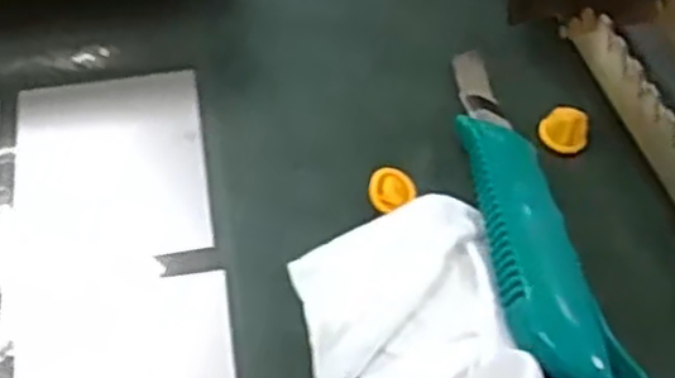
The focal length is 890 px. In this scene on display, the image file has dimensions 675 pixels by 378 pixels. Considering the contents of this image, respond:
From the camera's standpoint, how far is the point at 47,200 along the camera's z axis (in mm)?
380

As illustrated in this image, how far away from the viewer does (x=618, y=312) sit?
35.8cm

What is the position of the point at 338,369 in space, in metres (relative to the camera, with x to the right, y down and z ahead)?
(0.000, 0.065, 0.324)

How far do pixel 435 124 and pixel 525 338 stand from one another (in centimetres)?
11.6

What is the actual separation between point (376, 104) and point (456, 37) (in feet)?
0.186

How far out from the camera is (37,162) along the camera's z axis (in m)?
0.391

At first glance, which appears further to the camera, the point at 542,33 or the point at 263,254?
the point at 542,33

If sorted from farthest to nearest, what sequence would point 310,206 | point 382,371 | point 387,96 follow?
point 387,96 → point 310,206 → point 382,371

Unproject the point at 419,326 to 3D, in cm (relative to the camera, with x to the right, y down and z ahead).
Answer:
(3.1, 5.2, 33.8)

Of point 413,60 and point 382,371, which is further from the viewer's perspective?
point 413,60

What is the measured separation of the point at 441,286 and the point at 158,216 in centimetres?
12.2

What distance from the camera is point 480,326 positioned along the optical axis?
0.332 m

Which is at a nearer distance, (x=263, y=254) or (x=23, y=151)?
(x=263, y=254)

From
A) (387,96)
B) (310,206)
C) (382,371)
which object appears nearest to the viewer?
(382,371)

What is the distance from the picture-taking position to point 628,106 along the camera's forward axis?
0.363m

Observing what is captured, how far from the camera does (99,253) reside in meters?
0.366

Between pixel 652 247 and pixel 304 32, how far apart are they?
19.0cm

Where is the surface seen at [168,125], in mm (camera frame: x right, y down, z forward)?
(-75, -28, 400)

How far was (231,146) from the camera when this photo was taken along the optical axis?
39.4cm

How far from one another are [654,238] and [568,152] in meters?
0.052

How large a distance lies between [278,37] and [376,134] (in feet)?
0.241

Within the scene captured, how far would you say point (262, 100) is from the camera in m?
0.410

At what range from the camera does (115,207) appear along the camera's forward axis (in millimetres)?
377
